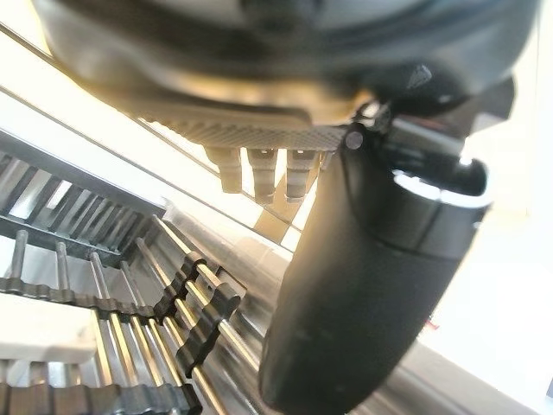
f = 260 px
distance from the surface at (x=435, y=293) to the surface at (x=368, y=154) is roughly 1.5 inches
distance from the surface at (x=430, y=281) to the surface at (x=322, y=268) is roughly 1.0 inches
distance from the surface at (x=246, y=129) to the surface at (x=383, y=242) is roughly 1.9 inches
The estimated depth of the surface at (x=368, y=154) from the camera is 2.4 inches.
